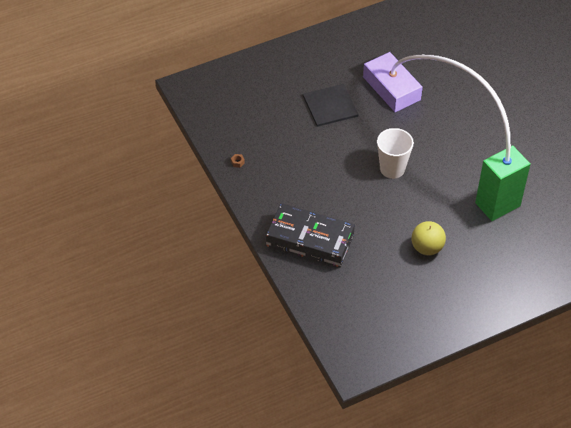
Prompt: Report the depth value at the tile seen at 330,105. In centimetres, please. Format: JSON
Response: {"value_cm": 288}

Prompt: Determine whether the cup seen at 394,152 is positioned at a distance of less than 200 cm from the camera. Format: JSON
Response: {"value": false}

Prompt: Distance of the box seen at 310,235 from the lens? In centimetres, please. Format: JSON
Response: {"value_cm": 263}

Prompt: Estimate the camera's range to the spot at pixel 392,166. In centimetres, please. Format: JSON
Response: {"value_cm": 273}

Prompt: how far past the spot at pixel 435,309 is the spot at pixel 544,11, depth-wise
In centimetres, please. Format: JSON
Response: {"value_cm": 51}

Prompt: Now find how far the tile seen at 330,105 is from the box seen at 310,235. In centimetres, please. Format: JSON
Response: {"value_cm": 39}

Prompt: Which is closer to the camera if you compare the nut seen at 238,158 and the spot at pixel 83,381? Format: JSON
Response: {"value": "nut seen at 238,158"}

